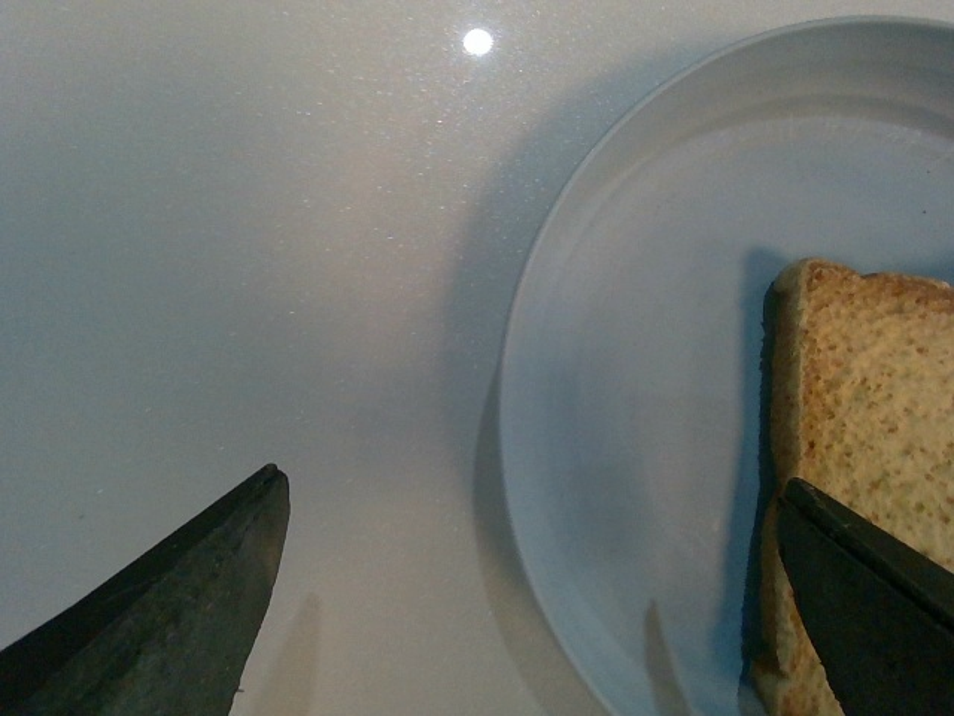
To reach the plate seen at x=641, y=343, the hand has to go right.
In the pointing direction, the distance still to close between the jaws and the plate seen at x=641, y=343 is 0.061 m.
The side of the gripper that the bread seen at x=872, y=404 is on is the right.
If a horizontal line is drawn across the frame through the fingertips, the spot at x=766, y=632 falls below it.
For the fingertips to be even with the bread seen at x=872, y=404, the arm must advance 0.042 m.
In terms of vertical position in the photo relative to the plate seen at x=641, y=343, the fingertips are further down.
